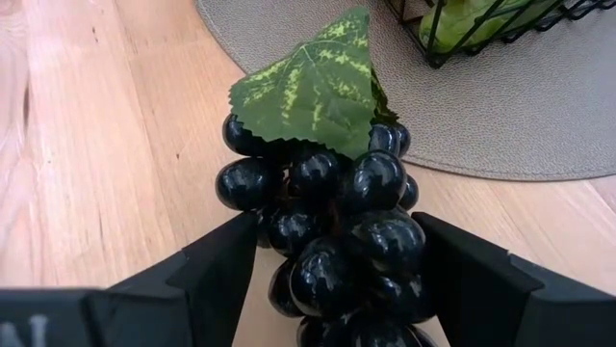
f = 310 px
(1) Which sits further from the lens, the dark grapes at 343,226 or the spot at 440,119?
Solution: spot at 440,119
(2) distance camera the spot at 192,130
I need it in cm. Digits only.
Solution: 15.3
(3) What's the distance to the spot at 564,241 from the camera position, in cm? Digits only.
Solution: 13.9
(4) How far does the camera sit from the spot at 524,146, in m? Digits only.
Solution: 0.155
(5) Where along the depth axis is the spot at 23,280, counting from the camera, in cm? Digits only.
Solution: 12.2
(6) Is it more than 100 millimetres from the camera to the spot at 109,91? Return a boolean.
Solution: True
